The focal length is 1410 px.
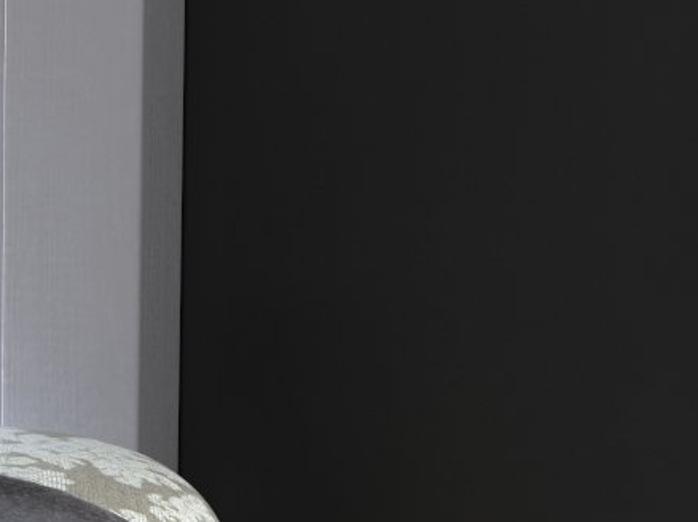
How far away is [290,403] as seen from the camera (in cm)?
182

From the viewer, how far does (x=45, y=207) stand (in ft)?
5.80

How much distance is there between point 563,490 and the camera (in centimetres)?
173

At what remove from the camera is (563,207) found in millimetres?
1744

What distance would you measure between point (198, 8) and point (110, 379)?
1.63 feet

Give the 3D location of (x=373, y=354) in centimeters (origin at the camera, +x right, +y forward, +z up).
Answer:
(3, 180, -12)

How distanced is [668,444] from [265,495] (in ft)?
1.71

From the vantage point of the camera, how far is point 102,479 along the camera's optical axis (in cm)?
93

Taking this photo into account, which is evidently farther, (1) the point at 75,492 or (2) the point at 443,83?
(2) the point at 443,83

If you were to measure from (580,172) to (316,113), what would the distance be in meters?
0.35

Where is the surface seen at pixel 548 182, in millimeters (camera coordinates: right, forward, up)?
(248, 1750, 97)

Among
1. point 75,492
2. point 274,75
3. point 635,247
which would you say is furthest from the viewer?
point 274,75

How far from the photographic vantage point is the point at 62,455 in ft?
3.20

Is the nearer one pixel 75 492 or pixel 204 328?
pixel 75 492

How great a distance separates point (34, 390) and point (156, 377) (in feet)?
0.49

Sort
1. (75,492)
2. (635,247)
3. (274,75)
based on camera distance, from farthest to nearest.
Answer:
1. (274,75)
2. (635,247)
3. (75,492)

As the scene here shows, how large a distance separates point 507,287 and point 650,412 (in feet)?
0.78

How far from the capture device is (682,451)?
1.69 meters

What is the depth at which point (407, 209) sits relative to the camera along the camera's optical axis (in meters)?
1.79

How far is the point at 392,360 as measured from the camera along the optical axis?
1.79 m

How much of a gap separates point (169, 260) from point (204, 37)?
0.29 metres

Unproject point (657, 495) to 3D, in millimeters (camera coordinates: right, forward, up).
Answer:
(379, 1700, -288)
